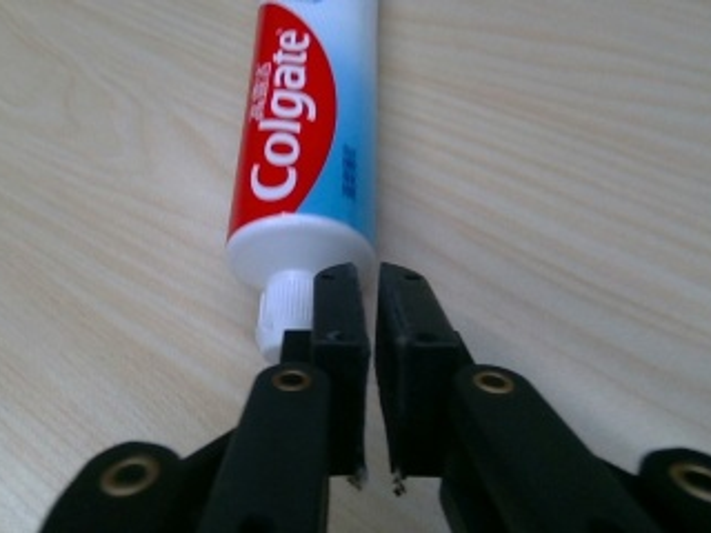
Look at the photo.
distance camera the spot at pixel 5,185 The depth is 6.3 inches.
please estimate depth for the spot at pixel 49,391 About 4.9 inches from the camera.
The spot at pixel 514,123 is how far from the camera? Its depth is about 6.7 inches.
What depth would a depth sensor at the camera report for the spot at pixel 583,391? Estimated at 5.0 inches.
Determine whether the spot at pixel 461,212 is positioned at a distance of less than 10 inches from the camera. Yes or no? Yes.
